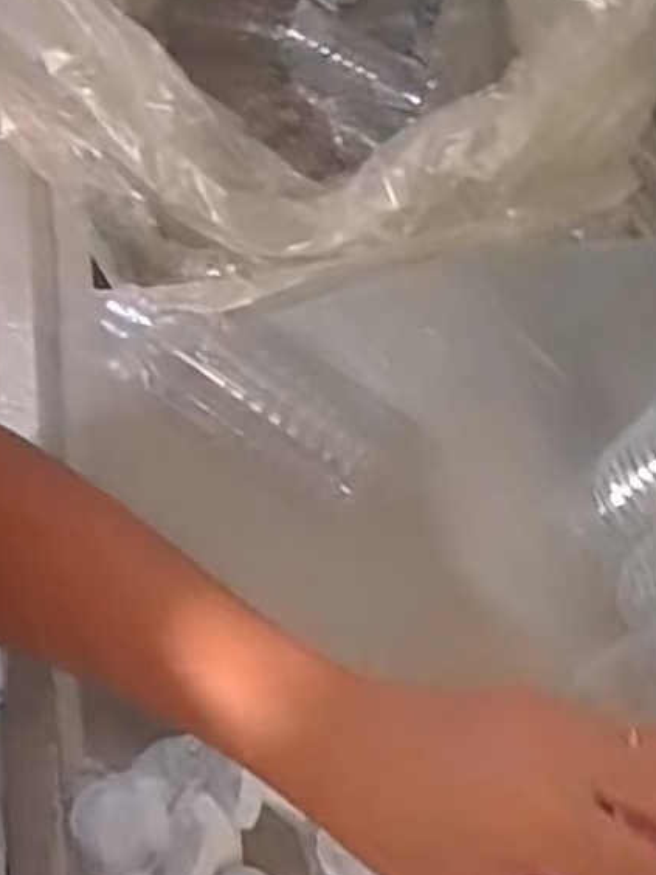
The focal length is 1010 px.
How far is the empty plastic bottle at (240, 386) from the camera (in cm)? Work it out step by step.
Opposite edges: (103, 296), (374, 464)
Physical span ~ 17.4 cm
Apparent span = sqrt((374 - 103)**2 + (464 - 296)**2) = 319 px
Depth = focal length * physical span / apparent span = 1010 * 17.4 / 319 = 55.1 cm
